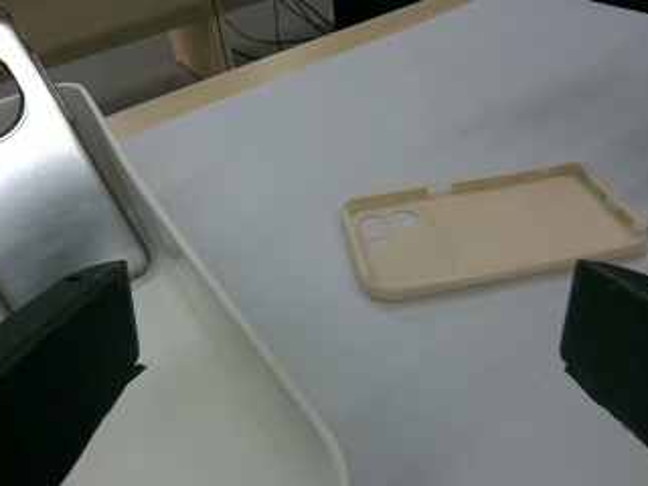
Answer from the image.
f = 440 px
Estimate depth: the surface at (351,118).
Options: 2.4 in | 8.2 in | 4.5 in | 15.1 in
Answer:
15.1 in
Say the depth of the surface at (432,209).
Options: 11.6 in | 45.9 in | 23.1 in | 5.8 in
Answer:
11.6 in
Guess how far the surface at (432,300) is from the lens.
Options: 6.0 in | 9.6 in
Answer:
9.6 in
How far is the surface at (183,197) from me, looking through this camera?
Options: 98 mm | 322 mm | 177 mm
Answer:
322 mm
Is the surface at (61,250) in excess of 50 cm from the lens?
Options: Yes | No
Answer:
No
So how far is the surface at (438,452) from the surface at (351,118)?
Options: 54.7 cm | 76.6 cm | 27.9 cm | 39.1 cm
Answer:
27.9 cm
